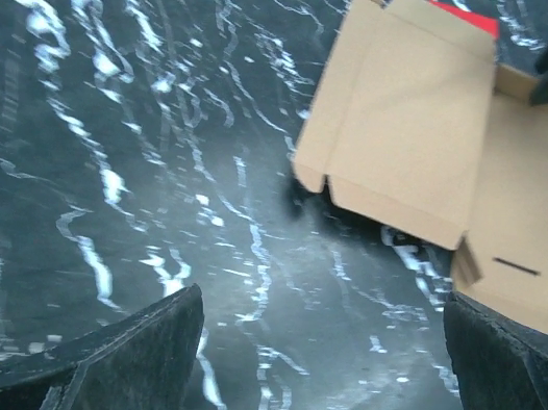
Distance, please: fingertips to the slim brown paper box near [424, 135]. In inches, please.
Approximately 10.3 inches
